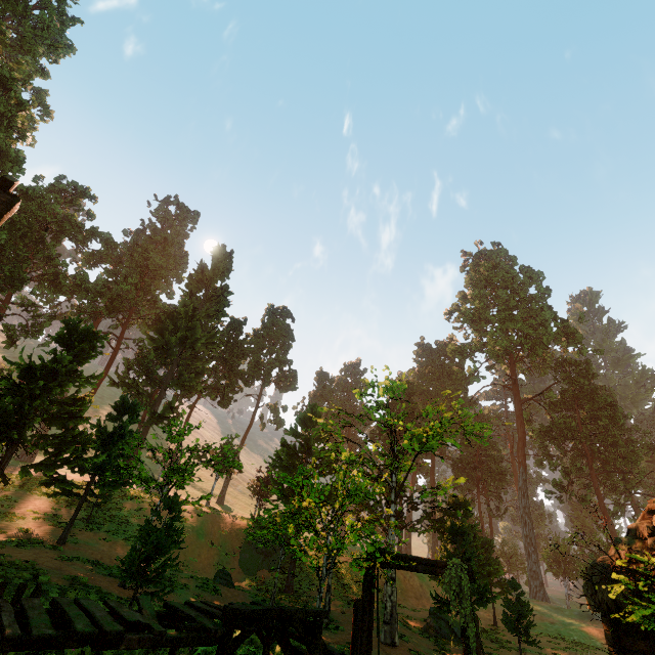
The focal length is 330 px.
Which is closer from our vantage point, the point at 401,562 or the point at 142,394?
the point at 401,562

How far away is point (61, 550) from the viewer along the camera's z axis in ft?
57.5

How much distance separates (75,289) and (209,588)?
30.6 metres

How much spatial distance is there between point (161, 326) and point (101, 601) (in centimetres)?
3091

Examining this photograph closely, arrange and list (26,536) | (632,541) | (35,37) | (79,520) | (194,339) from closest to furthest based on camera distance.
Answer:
(632,541) → (26,536) → (79,520) → (194,339) → (35,37)

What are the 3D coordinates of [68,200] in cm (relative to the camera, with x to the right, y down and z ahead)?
(-3003, -1475, 3791)

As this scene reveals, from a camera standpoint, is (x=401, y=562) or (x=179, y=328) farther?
(x=179, y=328)

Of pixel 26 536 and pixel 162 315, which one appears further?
pixel 162 315

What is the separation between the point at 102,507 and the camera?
85.4ft

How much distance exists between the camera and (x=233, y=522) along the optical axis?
30.3m

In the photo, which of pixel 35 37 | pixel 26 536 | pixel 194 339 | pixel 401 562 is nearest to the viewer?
pixel 401 562

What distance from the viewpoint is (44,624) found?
13.3 ft

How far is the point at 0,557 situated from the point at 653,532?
23.5 metres

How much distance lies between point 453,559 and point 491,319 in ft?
153

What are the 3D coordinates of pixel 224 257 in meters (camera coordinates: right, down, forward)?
(-15.37, -10.48, 48.94)

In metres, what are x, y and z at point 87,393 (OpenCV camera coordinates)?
(-10.32, 2.84, 14.09)

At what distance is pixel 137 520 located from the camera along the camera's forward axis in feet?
84.4

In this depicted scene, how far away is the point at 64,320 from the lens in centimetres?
1348

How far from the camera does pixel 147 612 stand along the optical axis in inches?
220

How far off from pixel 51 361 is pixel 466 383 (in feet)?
191

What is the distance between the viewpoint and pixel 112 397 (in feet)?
233

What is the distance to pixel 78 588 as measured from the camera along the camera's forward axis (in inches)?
451

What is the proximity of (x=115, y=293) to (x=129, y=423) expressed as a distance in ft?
65.6
